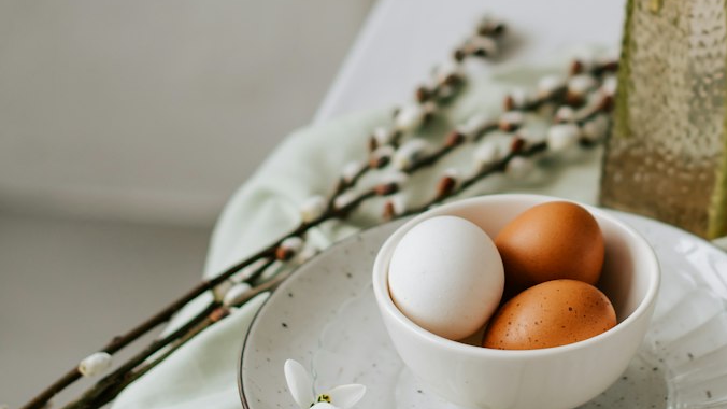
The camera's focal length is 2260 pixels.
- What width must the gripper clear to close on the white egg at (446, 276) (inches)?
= 1.7
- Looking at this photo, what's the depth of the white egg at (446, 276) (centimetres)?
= 85.2
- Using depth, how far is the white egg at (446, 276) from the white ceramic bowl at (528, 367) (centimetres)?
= 5.3
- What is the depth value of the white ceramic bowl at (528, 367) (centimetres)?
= 82.2
